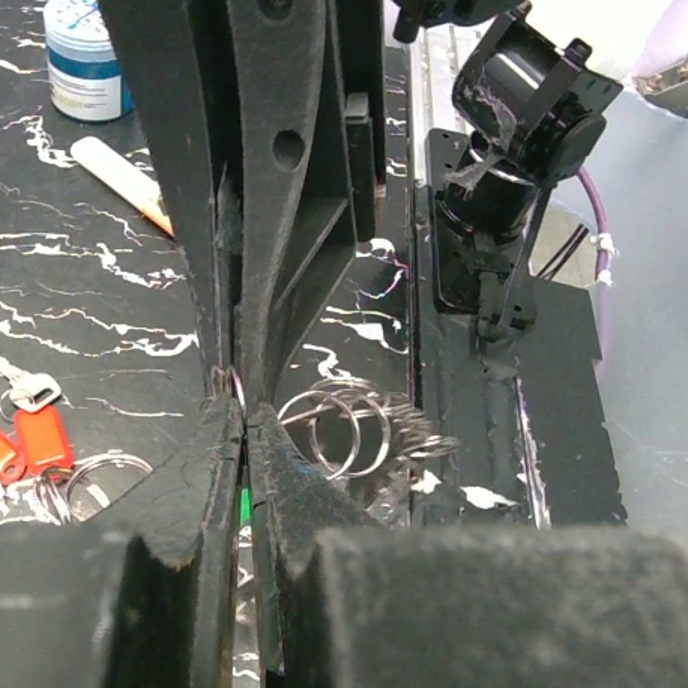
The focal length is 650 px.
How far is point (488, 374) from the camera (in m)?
0.411
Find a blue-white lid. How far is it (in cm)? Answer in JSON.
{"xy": [72, 18], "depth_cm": 45.8}
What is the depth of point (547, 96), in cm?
36.6
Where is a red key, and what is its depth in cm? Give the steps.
Position in the image: (42, 433)
Endpoints: (18, 445), (65, 435)
Apparent size = sqrt((65 - 18)^2 + (445 - 435)^2) = 48 px
True size: about 2.4 cm
Depth = focal length * true size / apparent size = 650 * 2.4 / 48 = 32.5 cm
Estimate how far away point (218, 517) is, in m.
0.081
